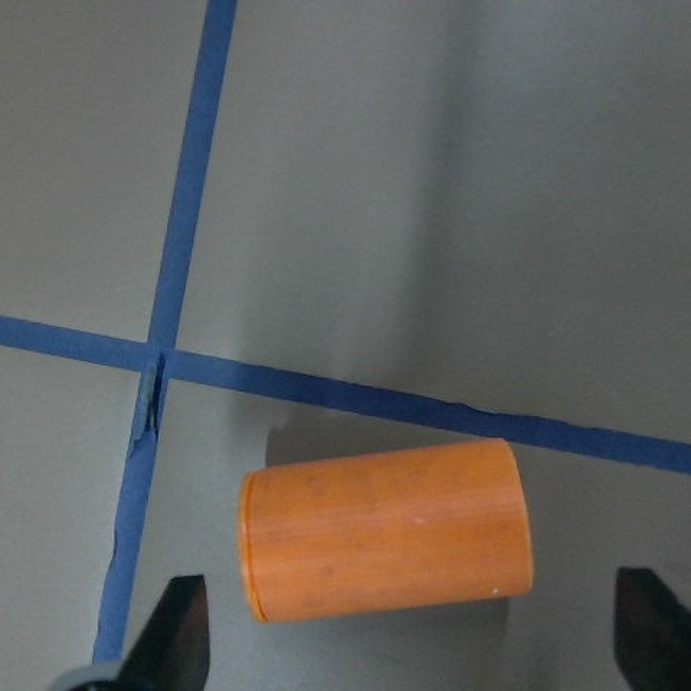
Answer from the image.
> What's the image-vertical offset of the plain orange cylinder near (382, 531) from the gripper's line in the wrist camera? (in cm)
Shift 0.5 cm up to line up.
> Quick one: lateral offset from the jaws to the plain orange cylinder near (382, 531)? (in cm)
0.5 cm to the left or so.
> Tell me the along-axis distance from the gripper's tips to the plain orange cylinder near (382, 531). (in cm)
Approx. 2.2 cm.
